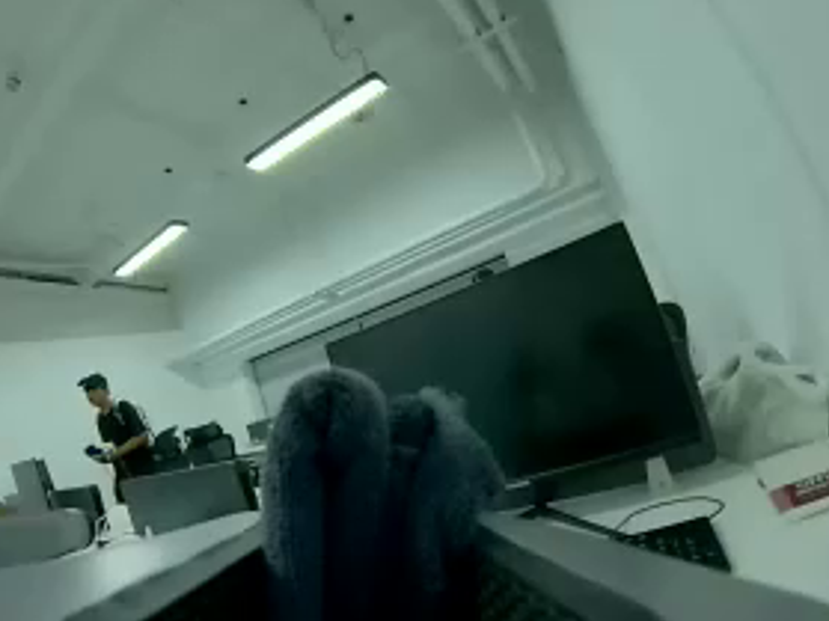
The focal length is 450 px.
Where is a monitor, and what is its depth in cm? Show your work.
Location: (539, 361)
Opposite edges: (475, 282), (552, 475)
Size in the image = √((552 - 475)² + (475 - 282)²) = 208 px
Real size ≈ 34.7 cm
Distance = focal length · real size / size in the image = 450 · 34.7 / 208 = 75.1 cm
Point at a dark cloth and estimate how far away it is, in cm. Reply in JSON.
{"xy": [361, 524], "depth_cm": 7.9}
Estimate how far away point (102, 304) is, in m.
5.21
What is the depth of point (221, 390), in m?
5.75
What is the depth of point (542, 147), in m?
3.22
